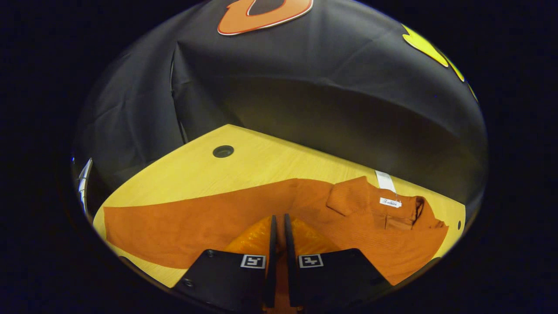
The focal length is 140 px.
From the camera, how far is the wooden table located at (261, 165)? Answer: 27.6 cm
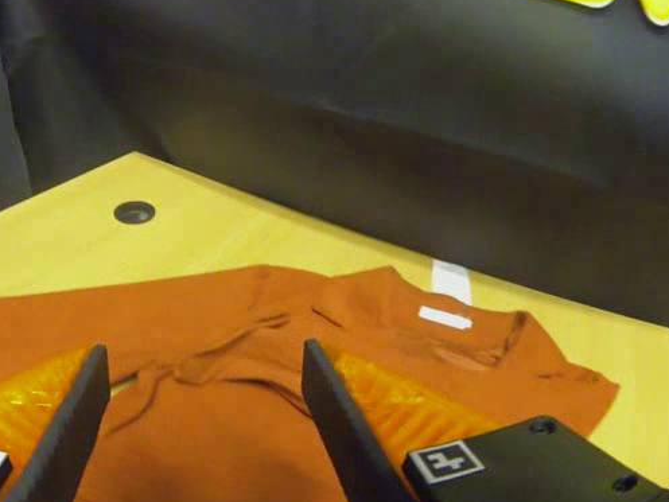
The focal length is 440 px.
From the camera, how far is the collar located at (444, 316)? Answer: 44.7 cm
